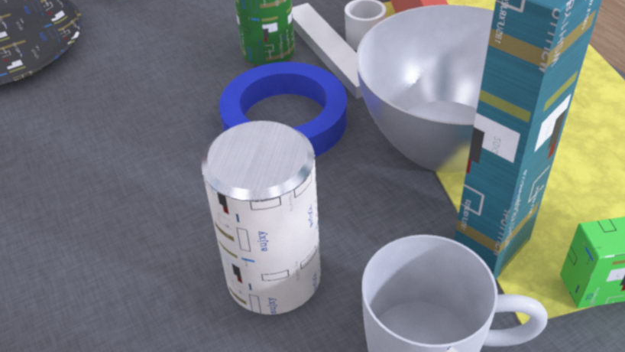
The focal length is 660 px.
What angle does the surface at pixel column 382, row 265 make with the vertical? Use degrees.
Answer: 3
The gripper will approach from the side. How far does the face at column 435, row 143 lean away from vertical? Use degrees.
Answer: 14
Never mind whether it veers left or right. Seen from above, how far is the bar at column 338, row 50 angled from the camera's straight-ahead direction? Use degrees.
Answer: 24
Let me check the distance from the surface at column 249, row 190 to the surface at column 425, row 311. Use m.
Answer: 0.159
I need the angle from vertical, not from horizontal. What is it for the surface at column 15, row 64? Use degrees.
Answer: 90
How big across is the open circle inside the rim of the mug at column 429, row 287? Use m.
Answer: 0.075
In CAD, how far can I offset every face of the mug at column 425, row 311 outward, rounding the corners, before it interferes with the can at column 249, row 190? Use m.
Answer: 0.041
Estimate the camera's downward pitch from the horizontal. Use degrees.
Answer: 45
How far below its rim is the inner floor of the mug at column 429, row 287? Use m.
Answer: 0.064
